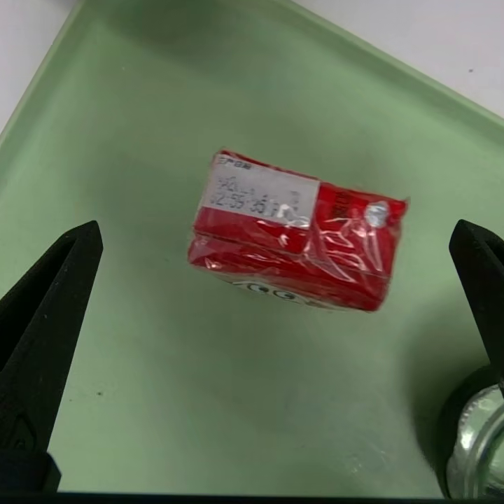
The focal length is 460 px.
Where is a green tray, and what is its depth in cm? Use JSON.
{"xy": [242, 393], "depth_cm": 19.2}
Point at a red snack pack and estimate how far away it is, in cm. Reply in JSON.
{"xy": [295, 235], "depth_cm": 9.9}
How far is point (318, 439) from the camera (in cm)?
19.0
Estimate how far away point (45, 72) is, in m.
0.20
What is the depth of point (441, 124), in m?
0.19
